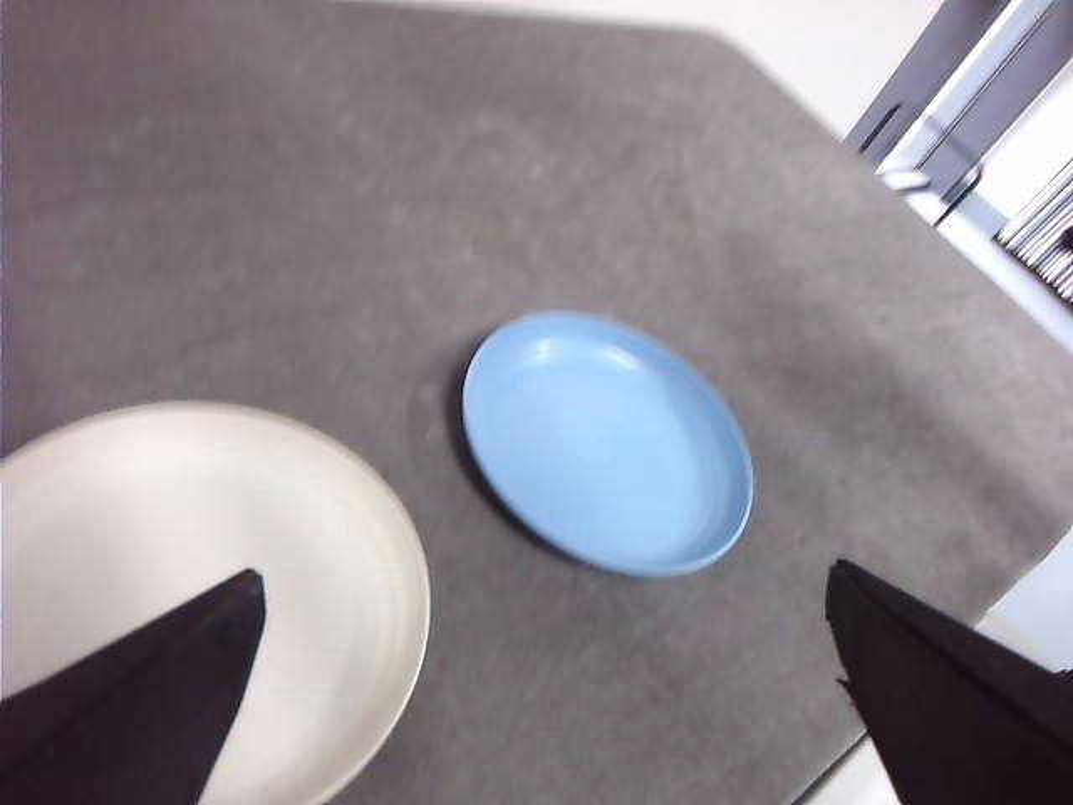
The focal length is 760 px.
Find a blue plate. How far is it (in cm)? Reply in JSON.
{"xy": [607, 440], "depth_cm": 50.6}
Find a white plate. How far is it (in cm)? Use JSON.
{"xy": [186, 571], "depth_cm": 35.4}
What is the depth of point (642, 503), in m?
0.482
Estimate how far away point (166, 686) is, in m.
0.096
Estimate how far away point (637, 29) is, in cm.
101.3
